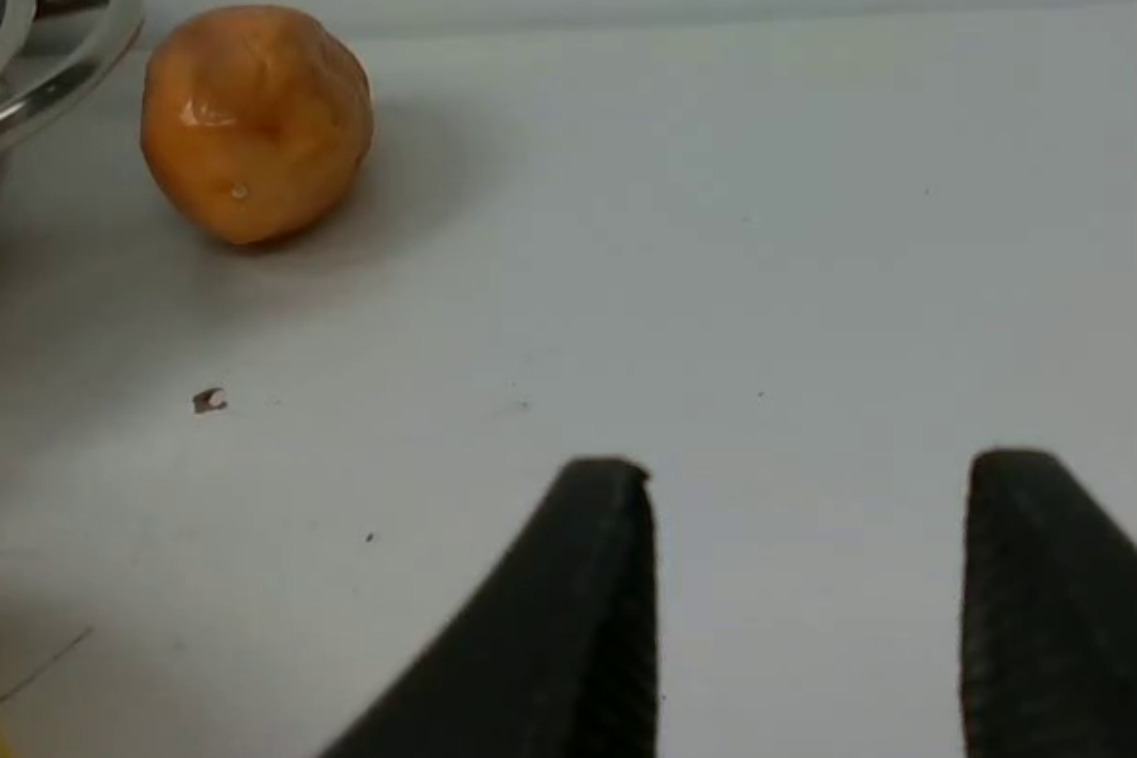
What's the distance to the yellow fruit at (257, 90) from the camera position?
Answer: It's roughly 45.6 cm from the lens.
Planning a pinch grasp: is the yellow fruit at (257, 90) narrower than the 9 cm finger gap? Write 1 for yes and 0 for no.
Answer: 1
